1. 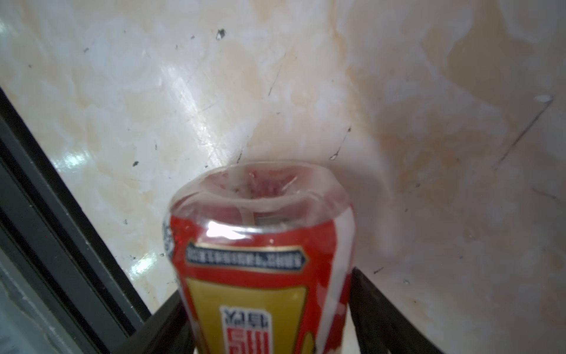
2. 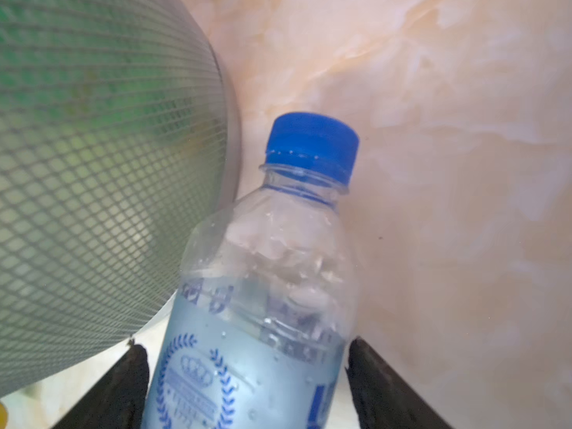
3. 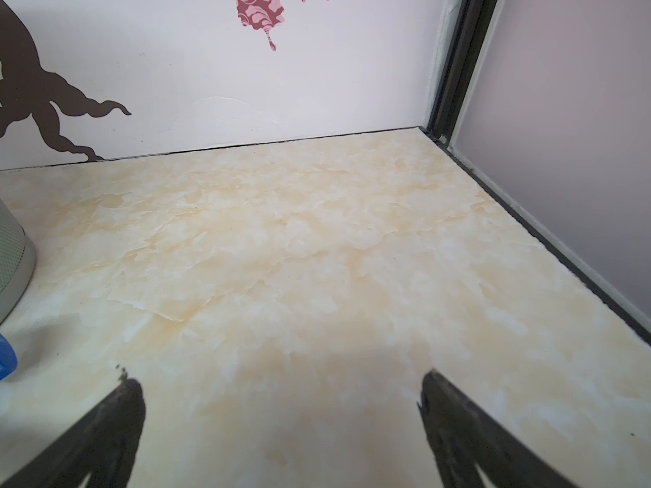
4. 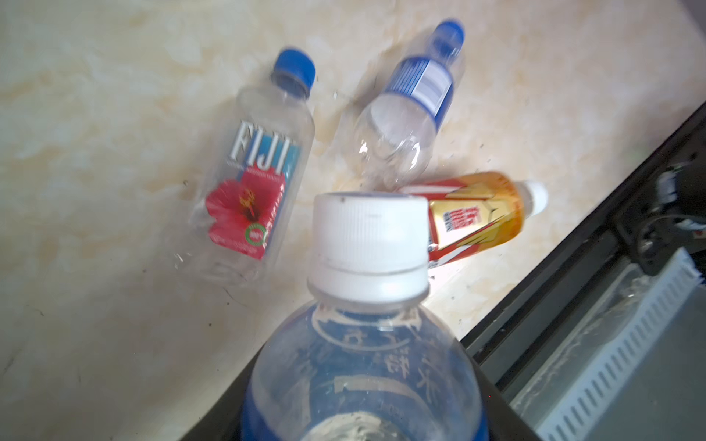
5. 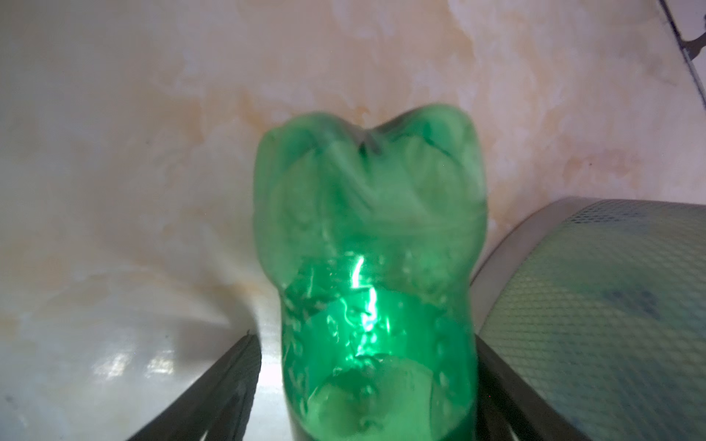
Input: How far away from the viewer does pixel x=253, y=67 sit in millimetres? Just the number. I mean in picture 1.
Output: 93
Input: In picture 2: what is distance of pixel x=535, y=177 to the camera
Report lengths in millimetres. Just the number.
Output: 107
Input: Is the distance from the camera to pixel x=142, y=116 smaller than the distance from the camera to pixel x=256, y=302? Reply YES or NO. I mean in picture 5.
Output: YES
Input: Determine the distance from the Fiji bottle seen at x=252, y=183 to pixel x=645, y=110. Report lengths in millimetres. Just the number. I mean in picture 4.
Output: 465
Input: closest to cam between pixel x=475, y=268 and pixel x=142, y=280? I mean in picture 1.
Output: pixel x=475, y=268
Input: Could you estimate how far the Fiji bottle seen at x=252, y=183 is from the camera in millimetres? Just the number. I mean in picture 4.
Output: 152
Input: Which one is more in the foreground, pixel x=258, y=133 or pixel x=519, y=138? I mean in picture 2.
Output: pixel x=519, y=138
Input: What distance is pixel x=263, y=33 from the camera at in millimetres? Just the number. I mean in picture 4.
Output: 224
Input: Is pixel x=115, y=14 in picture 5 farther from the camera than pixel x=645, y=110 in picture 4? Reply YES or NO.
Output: NO
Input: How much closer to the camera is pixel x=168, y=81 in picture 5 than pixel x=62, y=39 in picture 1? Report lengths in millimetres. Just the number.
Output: 23
